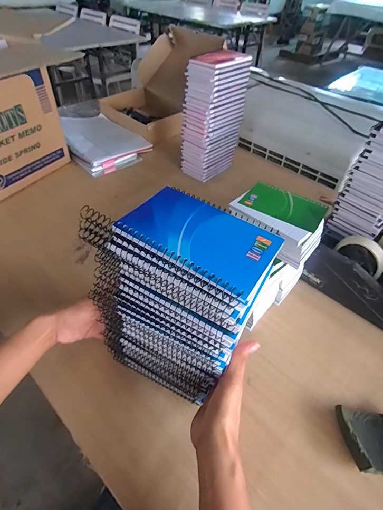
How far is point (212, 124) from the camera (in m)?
0.75
